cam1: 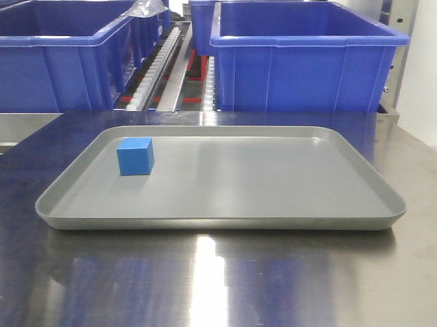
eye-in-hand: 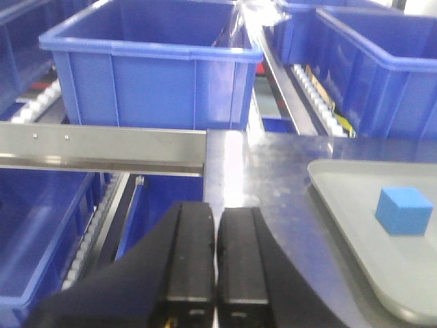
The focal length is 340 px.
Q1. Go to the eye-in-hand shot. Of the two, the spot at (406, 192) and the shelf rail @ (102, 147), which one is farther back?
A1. shelf rail @ (102, 147)

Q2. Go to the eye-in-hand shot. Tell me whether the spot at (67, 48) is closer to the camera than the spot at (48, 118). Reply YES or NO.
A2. YES

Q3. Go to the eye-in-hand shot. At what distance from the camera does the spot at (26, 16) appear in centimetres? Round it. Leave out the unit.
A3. 70

